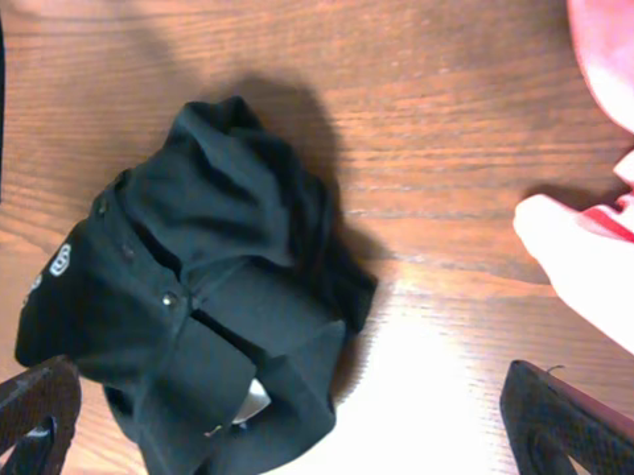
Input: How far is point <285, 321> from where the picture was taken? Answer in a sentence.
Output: Point <285, 321> has a depth from the camera of 0.237 meters.
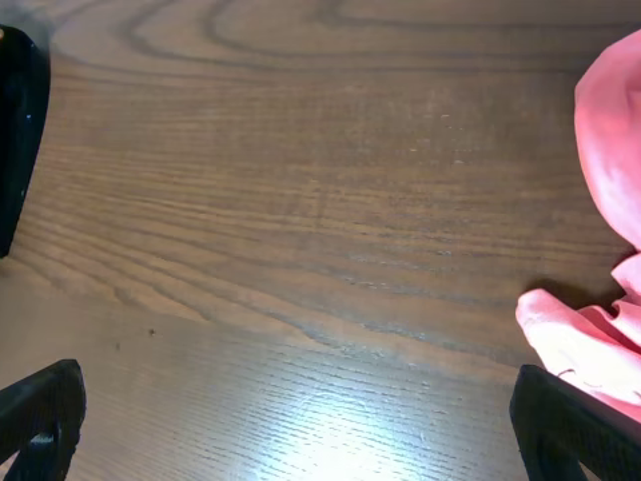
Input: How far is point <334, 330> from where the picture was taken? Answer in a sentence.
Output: Point <334, 330> has a depth from the camera of 0.297 meters.
